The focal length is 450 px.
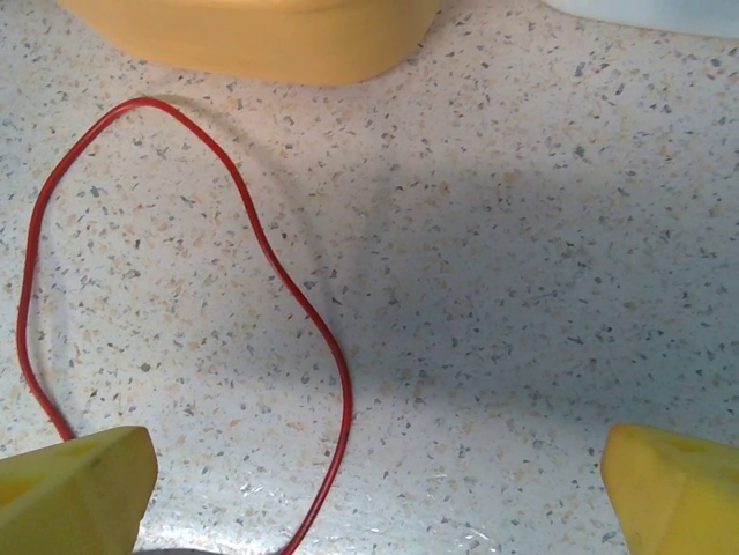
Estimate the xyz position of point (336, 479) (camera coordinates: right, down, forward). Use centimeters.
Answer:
(-1.2, 7.0, 16.0)

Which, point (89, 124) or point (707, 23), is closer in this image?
point (707, 23)

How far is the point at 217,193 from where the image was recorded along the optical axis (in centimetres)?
17.7

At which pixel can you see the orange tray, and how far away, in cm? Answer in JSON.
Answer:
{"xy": [254, 35], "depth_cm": 12.9}

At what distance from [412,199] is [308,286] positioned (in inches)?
1.98

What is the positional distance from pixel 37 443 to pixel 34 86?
0.483 feet

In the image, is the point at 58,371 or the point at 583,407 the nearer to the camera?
the point at 583,407

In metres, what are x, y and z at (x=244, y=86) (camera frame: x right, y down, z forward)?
(-0.051, -0.079, 0.181)

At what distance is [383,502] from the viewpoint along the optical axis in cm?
15.8

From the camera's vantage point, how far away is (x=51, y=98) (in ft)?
0.618

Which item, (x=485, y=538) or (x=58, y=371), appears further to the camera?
(x=58, y=371)

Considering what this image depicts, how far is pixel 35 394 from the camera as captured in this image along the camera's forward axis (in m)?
0.172

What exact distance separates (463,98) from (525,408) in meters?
0.116

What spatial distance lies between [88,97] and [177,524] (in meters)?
0.174

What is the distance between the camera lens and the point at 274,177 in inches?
6.89

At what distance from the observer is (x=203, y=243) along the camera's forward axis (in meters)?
0.175

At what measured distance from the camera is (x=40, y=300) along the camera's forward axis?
179 mm

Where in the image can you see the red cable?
[277, 266]

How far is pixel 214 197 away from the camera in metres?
0.177
